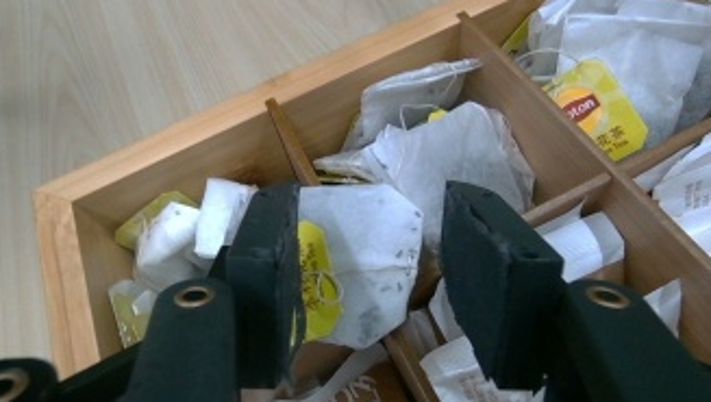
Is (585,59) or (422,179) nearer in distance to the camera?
(422,179)

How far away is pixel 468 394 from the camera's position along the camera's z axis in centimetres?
12.0

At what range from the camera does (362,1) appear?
0.274m

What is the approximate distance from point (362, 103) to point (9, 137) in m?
0.221

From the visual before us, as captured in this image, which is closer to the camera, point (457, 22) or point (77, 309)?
point (77, 309)

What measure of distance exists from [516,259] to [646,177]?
0.082 metres

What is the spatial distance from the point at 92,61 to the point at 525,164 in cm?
25.7

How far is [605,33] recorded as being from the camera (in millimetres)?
147

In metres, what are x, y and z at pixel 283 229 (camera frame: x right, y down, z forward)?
(-0.012, 0.005, 0.079)

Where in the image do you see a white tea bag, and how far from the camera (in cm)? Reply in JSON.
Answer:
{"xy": [370, 242], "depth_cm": 11.0}

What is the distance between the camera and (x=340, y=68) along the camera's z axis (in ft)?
0.492

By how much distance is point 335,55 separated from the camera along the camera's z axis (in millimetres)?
153

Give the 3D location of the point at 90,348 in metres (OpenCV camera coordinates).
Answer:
(-0.067, 0.037, 0.117)

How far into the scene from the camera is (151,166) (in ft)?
0.470

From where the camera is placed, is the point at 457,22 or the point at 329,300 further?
the point at 457,22

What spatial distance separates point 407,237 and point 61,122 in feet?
0.772

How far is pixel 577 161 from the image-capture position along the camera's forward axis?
5.22 inches

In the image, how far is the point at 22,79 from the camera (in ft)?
0.900
